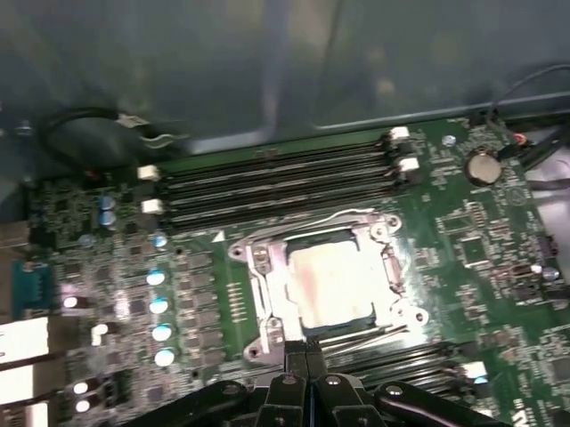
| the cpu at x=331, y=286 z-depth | 7.6 inches |
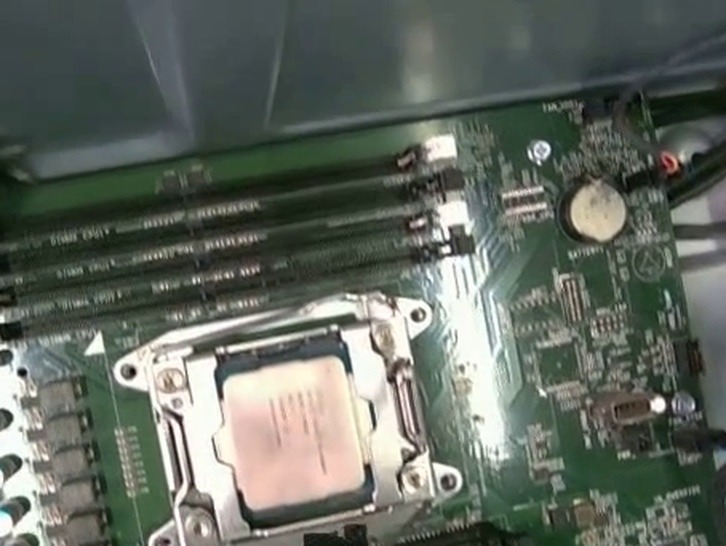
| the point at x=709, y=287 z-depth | 9.9 inches |
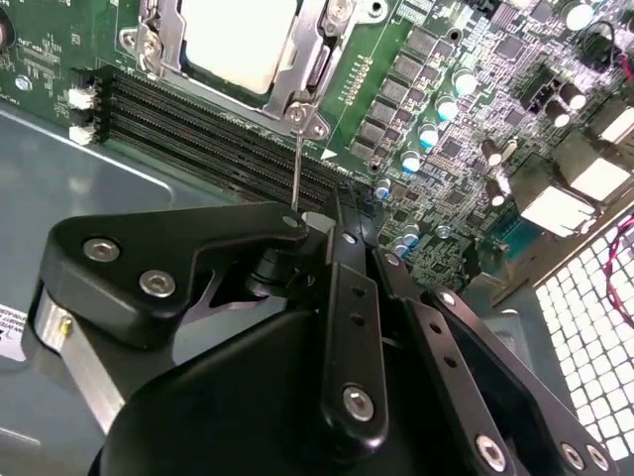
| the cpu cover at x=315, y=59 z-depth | 6.4 inches |
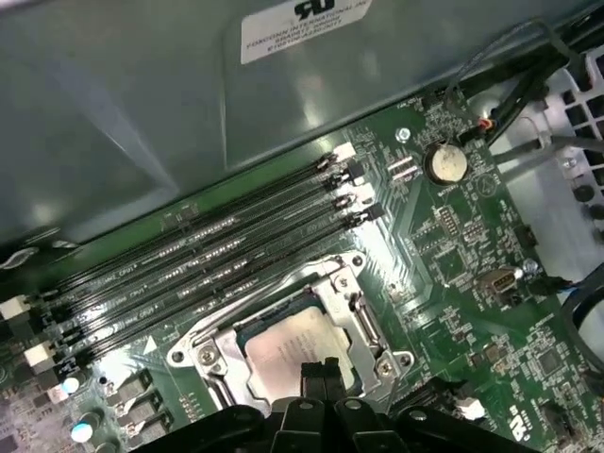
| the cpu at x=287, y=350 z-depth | 6.6 inches |
